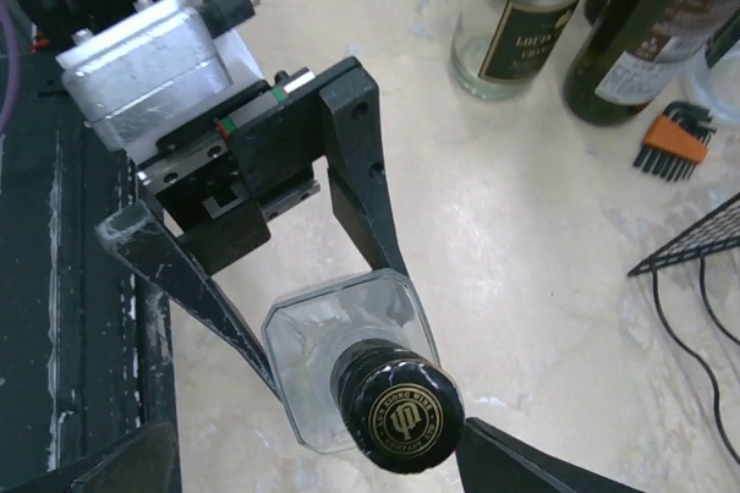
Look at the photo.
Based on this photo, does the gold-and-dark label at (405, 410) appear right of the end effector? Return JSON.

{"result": true}

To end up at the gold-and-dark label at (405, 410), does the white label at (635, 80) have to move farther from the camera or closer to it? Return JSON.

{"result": "closer"}

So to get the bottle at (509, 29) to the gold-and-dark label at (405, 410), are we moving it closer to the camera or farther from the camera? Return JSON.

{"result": "closer"}

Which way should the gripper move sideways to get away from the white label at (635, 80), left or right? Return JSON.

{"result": "left"}

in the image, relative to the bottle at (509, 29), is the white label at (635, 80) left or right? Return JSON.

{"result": "right"}

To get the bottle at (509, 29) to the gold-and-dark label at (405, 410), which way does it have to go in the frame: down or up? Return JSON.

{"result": "down"}

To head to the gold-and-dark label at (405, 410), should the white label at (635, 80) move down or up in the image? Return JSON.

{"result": "down"}

